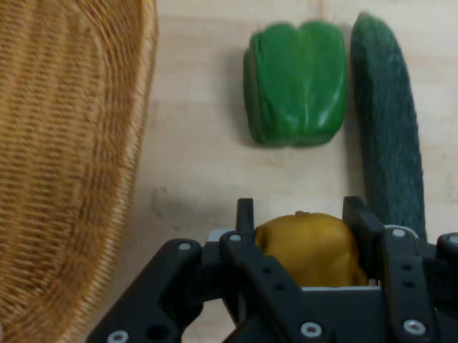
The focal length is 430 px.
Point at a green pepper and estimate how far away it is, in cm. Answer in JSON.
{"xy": [295, 67], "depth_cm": 28.6}
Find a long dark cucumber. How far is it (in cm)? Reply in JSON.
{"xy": [383, 100], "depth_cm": 31.4}
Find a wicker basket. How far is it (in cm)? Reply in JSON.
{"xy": [76, 57], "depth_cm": 33.2}
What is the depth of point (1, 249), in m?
0.294
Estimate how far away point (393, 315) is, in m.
0.098
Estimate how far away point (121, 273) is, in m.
0.298
